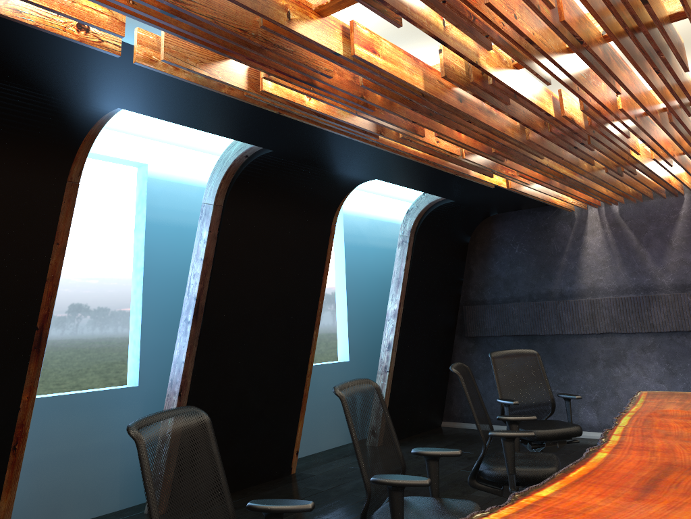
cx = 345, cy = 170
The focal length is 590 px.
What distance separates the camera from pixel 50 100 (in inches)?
151

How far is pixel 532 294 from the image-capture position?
27.6 feet

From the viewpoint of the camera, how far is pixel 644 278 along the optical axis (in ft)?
24.8

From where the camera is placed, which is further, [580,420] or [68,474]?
[580,420]

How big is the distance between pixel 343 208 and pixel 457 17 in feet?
20.2

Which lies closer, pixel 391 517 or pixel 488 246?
pixel 391 517

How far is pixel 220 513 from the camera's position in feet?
8.00

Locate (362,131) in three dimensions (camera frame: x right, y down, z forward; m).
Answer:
(0.12, -0.29, 4.39)

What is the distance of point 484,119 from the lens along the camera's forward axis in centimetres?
431

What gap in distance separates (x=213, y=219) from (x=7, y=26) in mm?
2758

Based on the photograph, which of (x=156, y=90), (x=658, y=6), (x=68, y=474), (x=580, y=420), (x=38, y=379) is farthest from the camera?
(x=580, y=420)

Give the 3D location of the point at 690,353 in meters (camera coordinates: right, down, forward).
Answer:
(4.14, 2.19, 7.09)

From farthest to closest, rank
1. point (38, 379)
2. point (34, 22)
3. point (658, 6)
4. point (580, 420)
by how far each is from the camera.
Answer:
point (580, 420) → point (38, 379) → point (658, 6) → point (34, 22)

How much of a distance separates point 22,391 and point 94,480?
1.59m

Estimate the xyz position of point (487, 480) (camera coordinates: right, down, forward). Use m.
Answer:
(1.02, 2.22, 4.25)

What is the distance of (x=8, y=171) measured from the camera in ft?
13.2

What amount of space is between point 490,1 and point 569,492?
214 cm

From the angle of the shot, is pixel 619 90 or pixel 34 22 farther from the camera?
pixel 619 90

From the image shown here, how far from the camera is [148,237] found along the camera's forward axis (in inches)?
242

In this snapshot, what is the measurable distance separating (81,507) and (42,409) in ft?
3.05

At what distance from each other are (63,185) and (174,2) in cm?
232

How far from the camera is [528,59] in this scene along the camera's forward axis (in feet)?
11.1

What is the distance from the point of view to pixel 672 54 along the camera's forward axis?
3603mm
